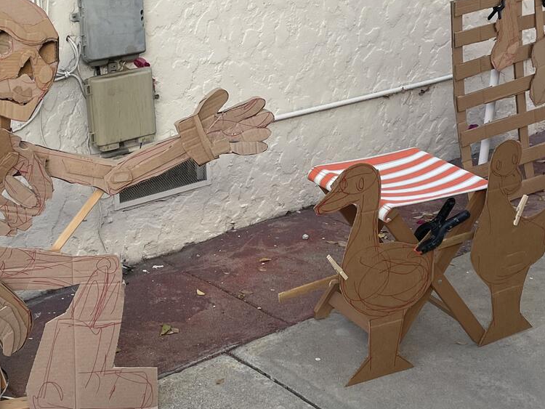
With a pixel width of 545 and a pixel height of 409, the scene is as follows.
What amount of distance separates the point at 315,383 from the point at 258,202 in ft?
5.22

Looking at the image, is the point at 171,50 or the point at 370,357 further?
the point at 171,50

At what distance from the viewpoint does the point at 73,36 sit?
13.2 ft

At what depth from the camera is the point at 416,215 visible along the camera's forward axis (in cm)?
516

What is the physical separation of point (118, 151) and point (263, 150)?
119 cm

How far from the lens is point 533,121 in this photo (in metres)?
5.39

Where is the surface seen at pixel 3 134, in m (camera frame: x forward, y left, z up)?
(3.15, 0.94, 0.24)

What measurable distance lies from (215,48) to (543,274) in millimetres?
1931

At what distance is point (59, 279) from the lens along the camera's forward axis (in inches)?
129

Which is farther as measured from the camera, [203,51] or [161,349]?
[203,51]

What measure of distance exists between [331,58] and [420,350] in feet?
6.14

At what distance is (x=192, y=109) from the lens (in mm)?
4547

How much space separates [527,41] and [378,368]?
319 centimetres

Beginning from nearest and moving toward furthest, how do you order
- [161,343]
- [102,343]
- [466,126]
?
[102,343] → [161,343] → [466,126]

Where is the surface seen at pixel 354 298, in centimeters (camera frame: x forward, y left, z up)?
(340, -30, -34)

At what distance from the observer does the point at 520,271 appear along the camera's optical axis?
3791mm

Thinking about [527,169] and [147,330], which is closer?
[147,330]

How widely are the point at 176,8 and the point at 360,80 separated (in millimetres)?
1317

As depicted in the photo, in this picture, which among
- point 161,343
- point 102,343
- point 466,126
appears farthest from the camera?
point 466,126

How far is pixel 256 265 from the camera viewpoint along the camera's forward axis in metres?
4.56

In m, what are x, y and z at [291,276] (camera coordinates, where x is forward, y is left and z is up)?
(4.45, -0.09, -0.34)

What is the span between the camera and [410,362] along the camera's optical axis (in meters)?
3.71

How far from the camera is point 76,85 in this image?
162 inches
